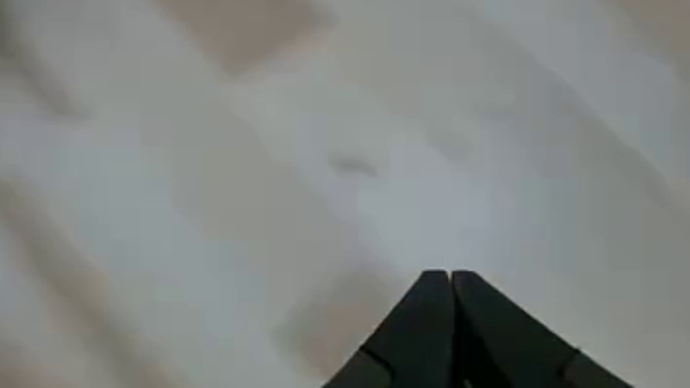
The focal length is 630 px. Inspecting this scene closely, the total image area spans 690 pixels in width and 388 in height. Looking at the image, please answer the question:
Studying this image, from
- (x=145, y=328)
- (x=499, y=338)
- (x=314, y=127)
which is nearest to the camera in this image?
(x=499, y=338)

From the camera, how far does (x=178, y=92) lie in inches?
8.96

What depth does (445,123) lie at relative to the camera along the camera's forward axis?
0.737 ft

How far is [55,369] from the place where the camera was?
196 millimetres

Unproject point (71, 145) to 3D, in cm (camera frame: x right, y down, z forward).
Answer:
(-9.2, -1.6, 22.0)

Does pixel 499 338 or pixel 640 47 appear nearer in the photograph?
pixel 499 338

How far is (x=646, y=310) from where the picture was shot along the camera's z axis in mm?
203

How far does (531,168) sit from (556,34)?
0.06m

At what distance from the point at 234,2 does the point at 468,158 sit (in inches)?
4.13

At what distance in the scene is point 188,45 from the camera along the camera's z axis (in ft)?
0.77

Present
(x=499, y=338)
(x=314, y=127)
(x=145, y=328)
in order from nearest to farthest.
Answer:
(x=499, y=338), (x=145, y=328), (x=314, y=127)

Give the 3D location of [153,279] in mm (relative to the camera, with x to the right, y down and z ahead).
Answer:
(-60, 27, 205)

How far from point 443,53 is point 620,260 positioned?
0.10m

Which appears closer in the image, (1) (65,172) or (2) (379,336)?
(2) (379,336)

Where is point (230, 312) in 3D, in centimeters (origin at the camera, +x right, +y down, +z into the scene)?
(-3.5, 3.7, 20.2)

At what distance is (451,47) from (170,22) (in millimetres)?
104

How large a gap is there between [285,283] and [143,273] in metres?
0.04

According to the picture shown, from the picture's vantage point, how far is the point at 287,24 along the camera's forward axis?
9.35 inches

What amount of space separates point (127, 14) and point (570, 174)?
0.17 metres

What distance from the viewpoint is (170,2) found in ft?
0.79

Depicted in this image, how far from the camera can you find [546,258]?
8.21 inches

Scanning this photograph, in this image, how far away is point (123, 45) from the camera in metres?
0.23
